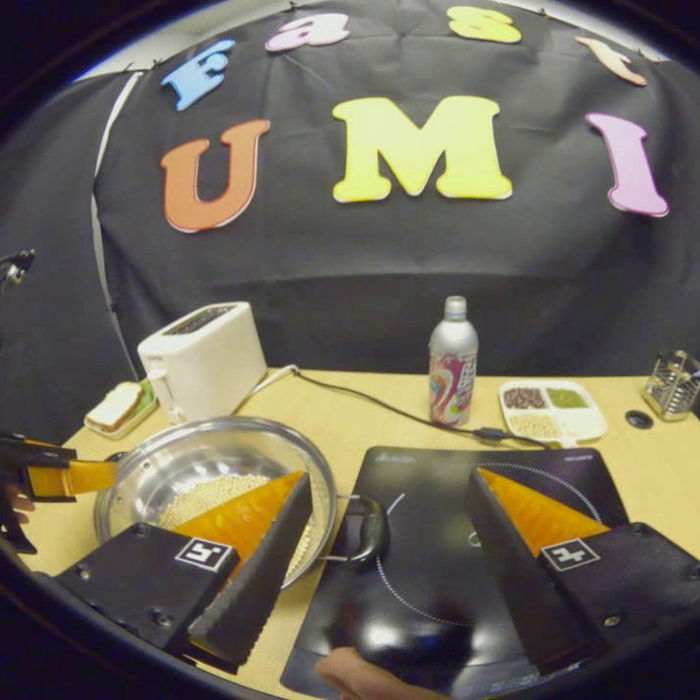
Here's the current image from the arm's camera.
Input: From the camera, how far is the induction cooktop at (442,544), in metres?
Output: Its depth is about 0.216 m.
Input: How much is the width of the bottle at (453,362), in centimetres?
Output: roughly 6.4 cm
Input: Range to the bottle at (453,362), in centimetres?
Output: Its depth is about 40.0 cm.
